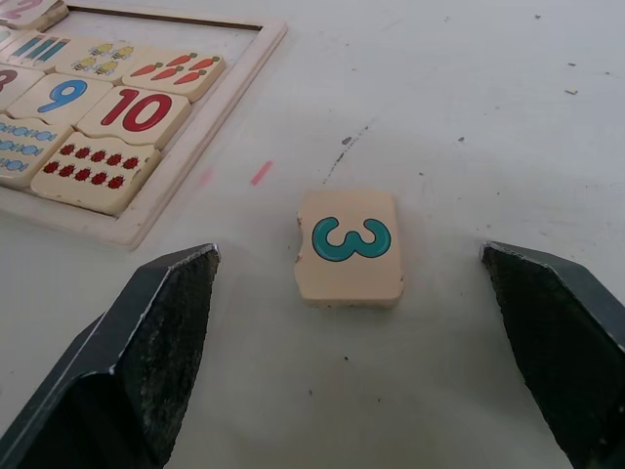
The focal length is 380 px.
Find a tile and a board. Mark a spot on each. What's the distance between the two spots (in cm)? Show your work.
Tile: at (348, 264), depth ≈ 9.8 cm
Board: at (124, 229), depth ≈ 11.5 cm
Difference across the image ≈ 6.7 cm
Depth difference = 11.5 - 9.8 = 1.7 cm
Straight-line distance = sqrt(difference across the image^2 + depth difference^2) = sqrt(6.7^2 + 1.7^2) = 6.9 cm
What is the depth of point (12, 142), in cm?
13.7
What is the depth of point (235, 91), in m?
0.15
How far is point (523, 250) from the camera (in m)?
0.09
